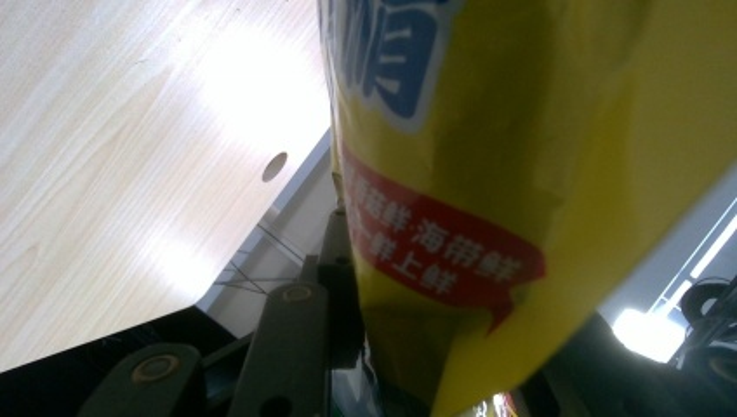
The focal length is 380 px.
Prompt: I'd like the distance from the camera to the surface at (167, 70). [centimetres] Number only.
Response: 25.8

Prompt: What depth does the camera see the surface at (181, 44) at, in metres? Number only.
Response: 0.253

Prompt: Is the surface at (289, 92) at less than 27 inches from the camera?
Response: Yes.

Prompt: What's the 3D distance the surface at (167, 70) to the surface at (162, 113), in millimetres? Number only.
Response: 38

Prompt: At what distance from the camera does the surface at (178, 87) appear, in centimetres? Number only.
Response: 27.7

